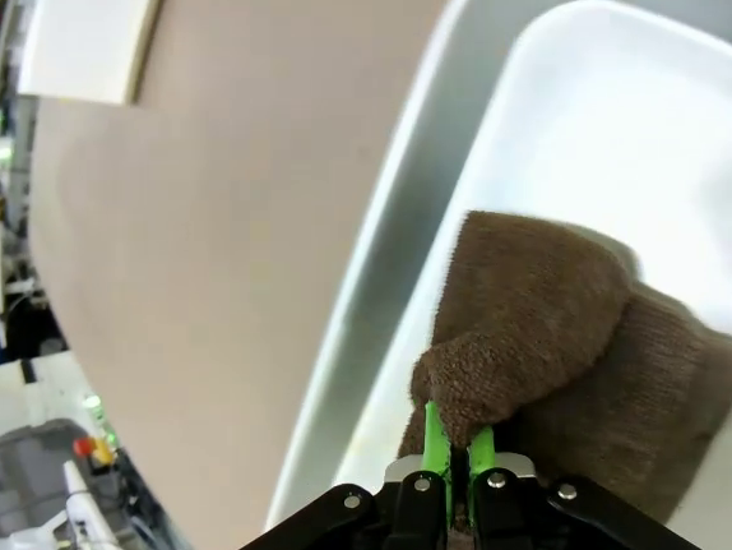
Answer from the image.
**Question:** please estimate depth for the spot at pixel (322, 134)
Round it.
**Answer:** 20 centimeters or so.

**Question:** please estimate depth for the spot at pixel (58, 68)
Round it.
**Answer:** 29 centimeters or so.

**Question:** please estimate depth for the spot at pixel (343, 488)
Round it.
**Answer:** 10 centimeters or so.

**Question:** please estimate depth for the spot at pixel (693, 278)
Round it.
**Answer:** 12 centimeters or so.

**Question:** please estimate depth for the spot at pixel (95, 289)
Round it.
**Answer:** 43 centimeters or so.

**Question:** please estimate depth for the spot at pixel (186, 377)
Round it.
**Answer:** 31 centimeters or so.

